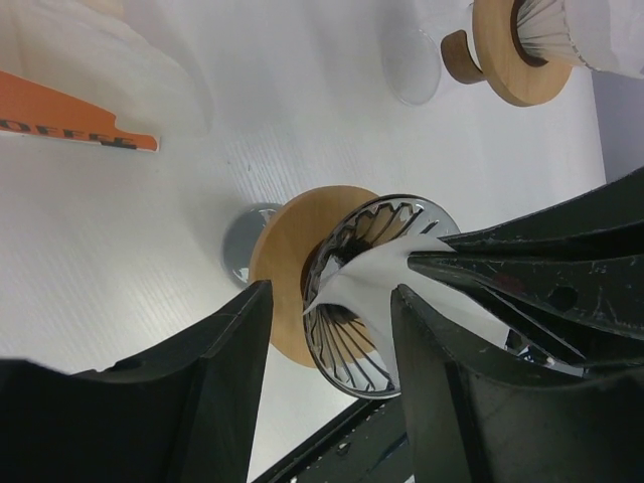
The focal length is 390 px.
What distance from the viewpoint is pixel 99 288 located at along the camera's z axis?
31.2cm

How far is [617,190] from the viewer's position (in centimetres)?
11.1

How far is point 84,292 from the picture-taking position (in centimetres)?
30.7

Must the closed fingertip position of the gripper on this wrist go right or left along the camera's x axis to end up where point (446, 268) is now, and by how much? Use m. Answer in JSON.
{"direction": "right", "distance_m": 0.047}

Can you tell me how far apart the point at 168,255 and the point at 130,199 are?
55 mm

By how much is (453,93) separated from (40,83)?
41.2cm

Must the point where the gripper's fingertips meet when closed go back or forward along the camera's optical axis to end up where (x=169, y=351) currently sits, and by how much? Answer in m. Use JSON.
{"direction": "back", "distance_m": 0.067}

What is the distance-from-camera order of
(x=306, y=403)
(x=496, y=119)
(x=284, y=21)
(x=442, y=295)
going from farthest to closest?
(x=496, y=119), (x=306, y=403), (x=284, y=21), (x=442, y=295)

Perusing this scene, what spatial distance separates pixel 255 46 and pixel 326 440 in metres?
0.412

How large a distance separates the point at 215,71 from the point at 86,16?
0.434 feet

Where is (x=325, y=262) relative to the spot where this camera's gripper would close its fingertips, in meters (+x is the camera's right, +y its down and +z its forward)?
(-0.002, -0.010, 0.031)

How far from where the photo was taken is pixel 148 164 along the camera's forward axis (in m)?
0.319

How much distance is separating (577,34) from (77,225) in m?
0.378

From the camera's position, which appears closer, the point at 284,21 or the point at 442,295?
the point at 442,295

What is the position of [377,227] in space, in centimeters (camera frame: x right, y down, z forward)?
(2.8, -0.8, 21.4)

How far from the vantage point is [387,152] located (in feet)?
1.427

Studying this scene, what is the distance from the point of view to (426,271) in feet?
0.563

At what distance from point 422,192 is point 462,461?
419 mm

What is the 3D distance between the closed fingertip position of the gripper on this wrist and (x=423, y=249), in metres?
0.050

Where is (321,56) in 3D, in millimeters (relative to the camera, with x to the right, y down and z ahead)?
(-6, -181, 383)

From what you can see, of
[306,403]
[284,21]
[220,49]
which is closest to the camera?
[220,49]

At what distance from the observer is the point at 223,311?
11.1 centimetres

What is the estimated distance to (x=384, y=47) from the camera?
0.418 meters

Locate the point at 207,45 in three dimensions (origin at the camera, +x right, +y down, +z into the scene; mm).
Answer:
(-101, -167, 331)

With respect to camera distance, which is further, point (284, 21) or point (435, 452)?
point (284, 21)

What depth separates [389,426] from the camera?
18.83 inches

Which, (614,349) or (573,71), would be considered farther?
(573,71)
